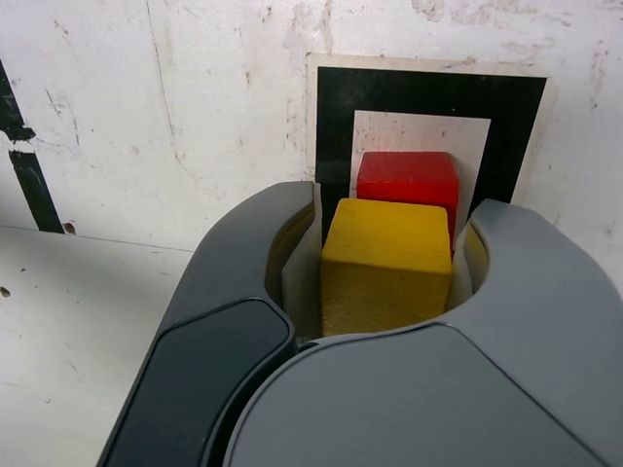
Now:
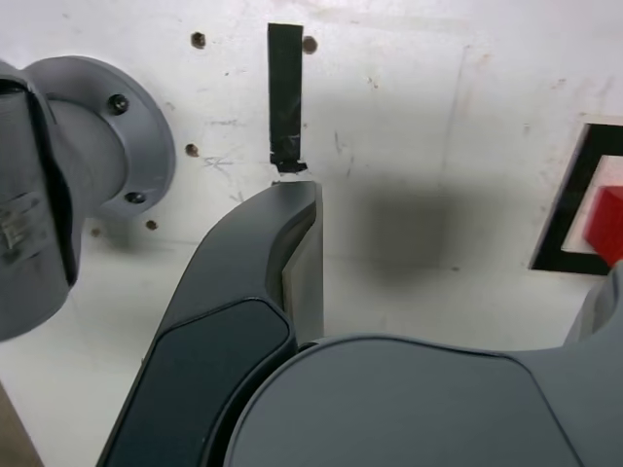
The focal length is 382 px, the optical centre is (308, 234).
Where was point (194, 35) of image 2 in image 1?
out of view
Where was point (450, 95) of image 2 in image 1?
[147, 38]
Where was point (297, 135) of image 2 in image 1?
[10, 95]
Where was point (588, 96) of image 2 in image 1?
[308, 30]
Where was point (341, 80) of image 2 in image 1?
[26, 24]
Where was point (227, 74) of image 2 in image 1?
out of view
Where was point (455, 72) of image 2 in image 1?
[142, 6]
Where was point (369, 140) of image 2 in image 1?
[83, 99]
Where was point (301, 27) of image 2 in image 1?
out of view
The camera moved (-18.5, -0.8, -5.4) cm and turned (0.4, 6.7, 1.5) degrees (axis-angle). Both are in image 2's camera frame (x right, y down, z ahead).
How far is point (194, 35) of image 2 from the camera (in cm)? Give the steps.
Same point in image 1: out of view, so can't triangulate
Estimated depth ≈ 22.1 cm
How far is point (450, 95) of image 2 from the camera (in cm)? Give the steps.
Same point in image 1: (147, 38)
Lens distortion: small
Without the rotation = (147, 38) rotated by (-0.4, -6.7, -1.5) degrees = (87, 35)
Parallax in x = 87 - 450 = -363 px
Pixels from centre = 87 - 308 = -221 px
Depth = (focal length × move right - pixels from centre × move ahead) / parallax = (382 × (-18.5) - (-221) × (-5.4)) / (-363) = (-7067 - 1193.4) / (-363) = -8260.4 / (-363) = 22.8 cm
